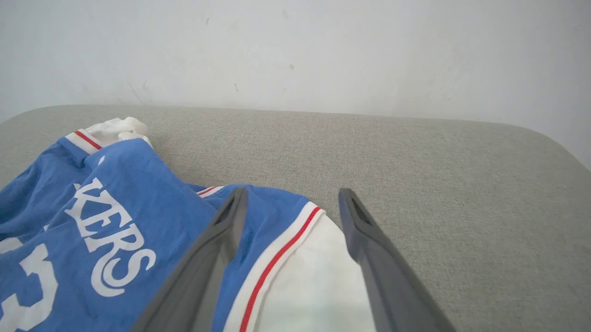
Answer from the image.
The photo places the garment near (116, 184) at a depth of 19 cm.
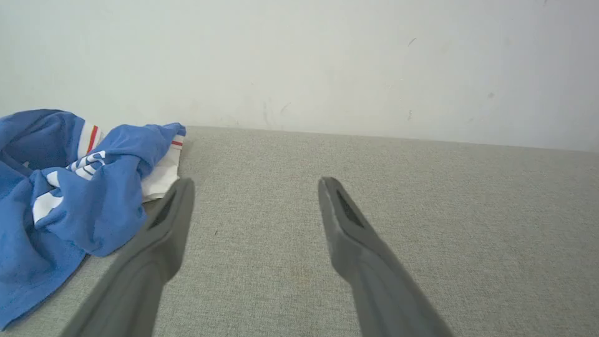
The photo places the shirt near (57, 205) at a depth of 25 cm.
